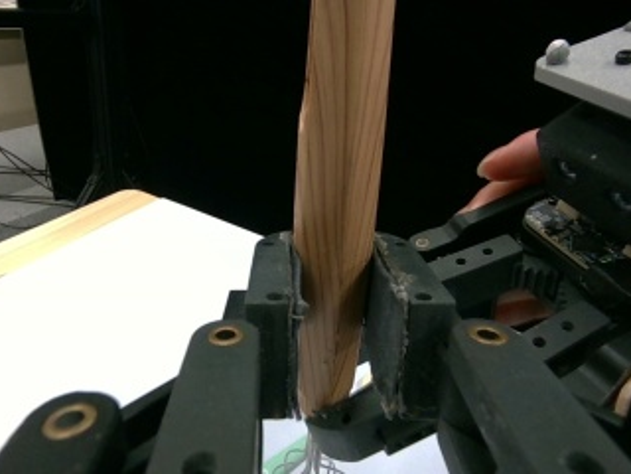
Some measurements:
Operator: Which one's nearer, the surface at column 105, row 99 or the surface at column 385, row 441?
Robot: The surface at column 385, row 441 is in front.
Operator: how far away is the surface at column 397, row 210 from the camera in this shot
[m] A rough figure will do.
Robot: That's 1.16 m.
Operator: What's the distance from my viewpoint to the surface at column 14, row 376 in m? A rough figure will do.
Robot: The depth is 0.32 m.
